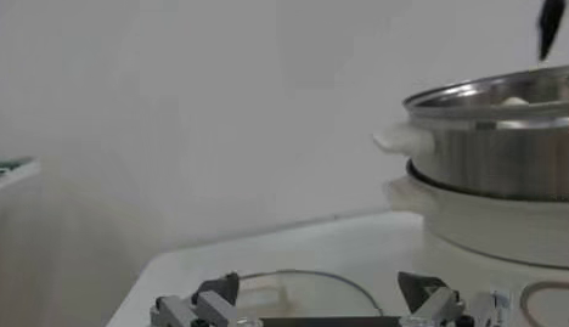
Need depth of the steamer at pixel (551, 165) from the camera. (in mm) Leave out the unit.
281

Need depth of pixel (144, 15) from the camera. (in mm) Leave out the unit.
669

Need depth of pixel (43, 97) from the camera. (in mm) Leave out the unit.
700

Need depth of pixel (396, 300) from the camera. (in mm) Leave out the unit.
447

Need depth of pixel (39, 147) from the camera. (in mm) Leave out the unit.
718

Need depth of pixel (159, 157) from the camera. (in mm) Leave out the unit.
719

